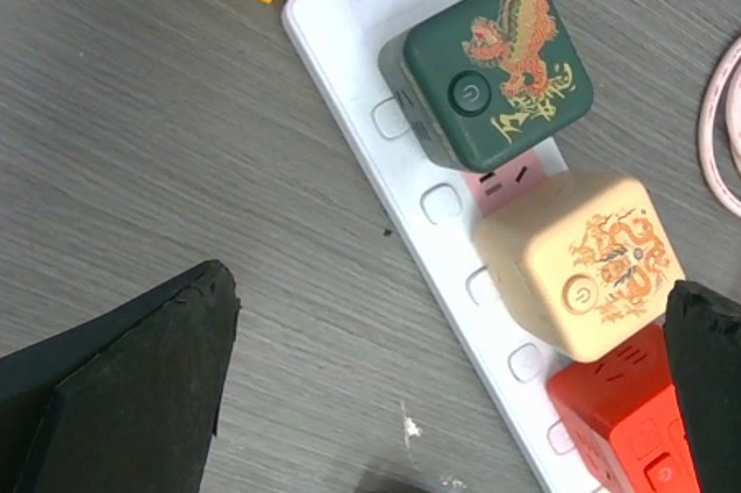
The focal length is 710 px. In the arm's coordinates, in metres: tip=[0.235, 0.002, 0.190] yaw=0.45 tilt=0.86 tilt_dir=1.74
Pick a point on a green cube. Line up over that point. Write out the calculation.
Green cube: at (494, 71)
Spot straight below the gripper: (337, 225)
Offset right in the picture ≈ 0.042 m
Offset up in the picture ≈ 0.059 m
Picture right, in the arm's axes = (cos(yaw), sin(yaw)) = (cos(0.45), sin(0.45)) = (0.900, 0.435)
Picture up, in the arm's axes = (-sin(yaw), cos(yaw)) = (-0.435, 0.900)
Move = offset right · picture right + offset up · picture up = 0.042 · (0.900, 0.435) + 0.059 · (-0.435, 0.900) = (0.012, 0.071) m
New position = tip + move = (0.235, 0.002) + (0.012, 0.071) = (0.247, 0.073) m
Distance to move = √(0.012² + 0.071²) = 0.072 m
Lined up already (within 0.02 m)? 0.072 ≥ 0.02, so no
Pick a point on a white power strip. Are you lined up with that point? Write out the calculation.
White power strip: at (345, 43)
Spot straight below the gripper: (337, 225)
Offset right in the picture ≈ 0.000 m
Offset up in the picture ≈ 0.076 m
Picture right, in the arm's axes = (cos(yaw), sin(yaw)) = (cos(0.45), sin(0.45)) = (0.900, 0.435)
Picture up, in the arm's axes = (-sin(yaw), cos(yaw)) = (-0.435, 0.900)
Move = offset right · picture right + offset up · picture up = 0.000 · (0.900, 0.435) + 0.076 · (-0.435, 0.900) = (-0.033, 0.068) m
New position = tip + move = (0.235, 0.002) + (-0.033, 0.068) = (0.202, 0.070) m
Distance to move = √((-0.033)² + 0.068²) = 0.076 m
Lined up (within 0.02 m)? 0.076 ≥ 0.02, so no
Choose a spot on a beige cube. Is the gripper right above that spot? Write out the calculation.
Beige cube: at (577, 267)
Spot straight below the gripper: (337, 225)
Offset right in the picture ≈ 0.075 m
Offset up in the picture ≈ -0.011 m
Picture right, in the arm's axes = (cos(yaw), sin(yaw)) = (cos(0.45), sin(0.45)) = (0.900, 0.435)
Picture up, in the arm's axes = (-sin(yaw), cos(yaw)) = (-0.435, 0.900)
Move = offset right · picture right + offset up · picture up = 0.075 · (0.900, 0.435) + (-0.011) · (-0.435, 0.900) = (0.072, 0.023) m
New position = tip + move = (0.235, 0.002) + (0.072, 0.023) = (0.307, 0.025) m
Distance to move = √(0.072² + 0.023²) = 0.076 m
Lined up (within 0.02 m)? 0.076 ≥ 0.02, so no
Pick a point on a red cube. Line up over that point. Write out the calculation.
Red cube: at (633, 443)
Spot straight below the gripper: (337, 225)
Offset right in the picture ≈ 0.101 m
Offset up in the picture ≈ -0.080 m
Picture right, in the arm's axes = (cos(yaw), sin(yaw)) = (cos(0.45), sin(0.45)) = (0.900, 0.435)
Picture up, in the arm's axes = (-sin(yaw), cos(yaw)) = (-0.435, 0.900)
Move = offset right · picture right + offset up · picture up = 0.101 · (0.900, 0.435) + (-0.080) · (-0.435, 0.900) = (0.126, -0.028) m
New position = tip + move = (0.235, 0.002) + (0.126, -0.028) = (0.361, -0.026) m
Distance to move = √(0.126² + (-0.028)²) = 0.129 m
Lined up already (within 0.02 m)? 0.129 ≥ 0.02, so no
